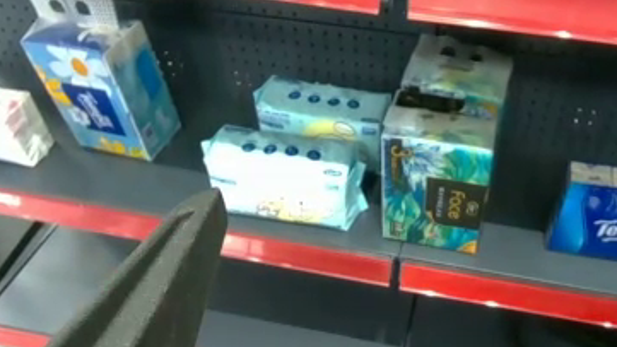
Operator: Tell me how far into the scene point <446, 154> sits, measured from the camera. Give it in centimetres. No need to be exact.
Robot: 63 centimetres
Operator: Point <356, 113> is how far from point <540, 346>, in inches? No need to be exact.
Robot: 22 inches
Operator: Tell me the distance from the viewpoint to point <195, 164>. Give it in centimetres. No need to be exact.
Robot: 89 centimetres
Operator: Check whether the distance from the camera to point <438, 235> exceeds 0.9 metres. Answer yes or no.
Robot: no
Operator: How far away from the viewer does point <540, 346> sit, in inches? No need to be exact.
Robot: 38 inches
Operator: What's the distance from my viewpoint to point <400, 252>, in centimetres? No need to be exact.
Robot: 73 centimetres
